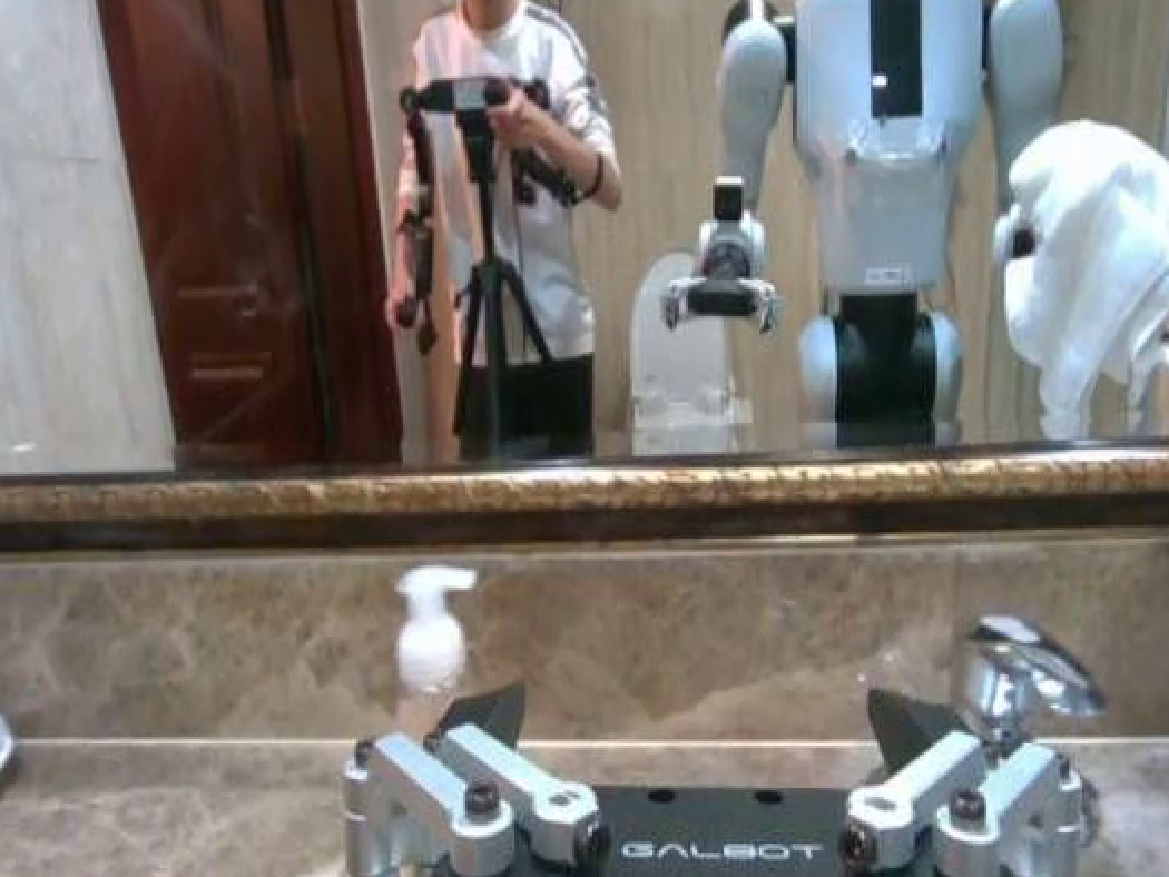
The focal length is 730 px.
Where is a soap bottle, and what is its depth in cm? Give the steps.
Position in the image: (433, 637)
Opposite edges: (398, 649), (464, 657)
Span in pixels = sqrt((464 - 398)**2 + (657 - 649)**2) = 66 px
True span ~ 4.2 cm
Depth = focal length * true span / span in pixels = 730 * 4.2 / 66 = 46.5 cm
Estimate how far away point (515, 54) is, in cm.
163.8
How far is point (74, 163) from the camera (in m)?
1.07
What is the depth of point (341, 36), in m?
1.80
